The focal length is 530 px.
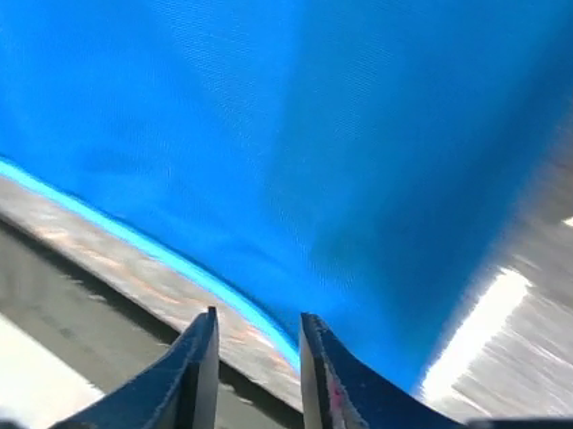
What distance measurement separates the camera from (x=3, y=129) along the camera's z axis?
23.8 centimetres

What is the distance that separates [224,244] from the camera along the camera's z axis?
0.202m

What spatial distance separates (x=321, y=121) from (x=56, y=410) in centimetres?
45.5

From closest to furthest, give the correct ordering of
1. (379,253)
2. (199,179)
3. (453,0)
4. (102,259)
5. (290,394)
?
(453,0)
(379,253)
(199,179)
(290,394)
(102,259)

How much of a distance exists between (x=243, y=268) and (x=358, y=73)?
0.095 m

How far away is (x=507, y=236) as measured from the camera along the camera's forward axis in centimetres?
13.8

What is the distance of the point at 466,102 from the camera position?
0.122m

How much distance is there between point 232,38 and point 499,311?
0.107 m

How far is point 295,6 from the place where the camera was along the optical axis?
0.131m

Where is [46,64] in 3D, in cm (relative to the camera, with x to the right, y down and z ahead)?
(-9.1, -5.7, 20.0)

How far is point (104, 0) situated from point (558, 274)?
15.1cm

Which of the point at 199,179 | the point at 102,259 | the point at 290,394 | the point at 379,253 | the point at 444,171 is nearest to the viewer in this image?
the point at 444,171

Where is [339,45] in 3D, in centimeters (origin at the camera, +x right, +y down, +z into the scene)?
(1.3, -4.1, 13.1)

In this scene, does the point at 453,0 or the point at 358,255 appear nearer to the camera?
the point at 453,0

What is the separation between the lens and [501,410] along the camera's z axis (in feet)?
0.568

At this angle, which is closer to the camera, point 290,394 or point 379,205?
point 379,205

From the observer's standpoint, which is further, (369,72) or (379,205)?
(379,205)

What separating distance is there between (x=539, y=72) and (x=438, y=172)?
0.034 metres

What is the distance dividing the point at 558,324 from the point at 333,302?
71mm

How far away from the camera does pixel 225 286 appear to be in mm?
214

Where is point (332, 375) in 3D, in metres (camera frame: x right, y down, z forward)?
(0.008, 0.030, 0.096)

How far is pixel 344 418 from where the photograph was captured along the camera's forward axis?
0.253 ft

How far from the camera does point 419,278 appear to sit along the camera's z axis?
15.9 centimetres
